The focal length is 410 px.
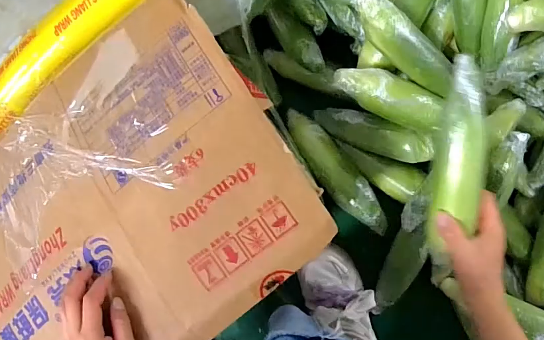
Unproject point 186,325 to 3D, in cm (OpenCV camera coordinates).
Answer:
(-9.5, 15.3, 39.1)

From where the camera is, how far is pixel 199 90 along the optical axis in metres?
0.412

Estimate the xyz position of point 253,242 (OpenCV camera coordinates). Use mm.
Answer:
(-20, 69, 392)

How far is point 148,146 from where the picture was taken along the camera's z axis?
1.348ft

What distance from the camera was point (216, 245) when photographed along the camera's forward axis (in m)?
0.397

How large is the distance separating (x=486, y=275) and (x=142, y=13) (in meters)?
0.472

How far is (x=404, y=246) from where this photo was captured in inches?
21.94

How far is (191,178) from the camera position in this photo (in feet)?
1.316

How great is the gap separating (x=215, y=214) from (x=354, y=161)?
30.0cm

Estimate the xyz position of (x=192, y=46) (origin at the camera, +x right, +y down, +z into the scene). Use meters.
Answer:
(-0.091, -0.127, 0.417)

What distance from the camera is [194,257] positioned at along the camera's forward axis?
39.7 centimetres

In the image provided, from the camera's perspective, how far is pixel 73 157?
42.5 centimetres

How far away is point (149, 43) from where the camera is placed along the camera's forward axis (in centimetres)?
42.4

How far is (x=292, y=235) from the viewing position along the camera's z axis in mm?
386
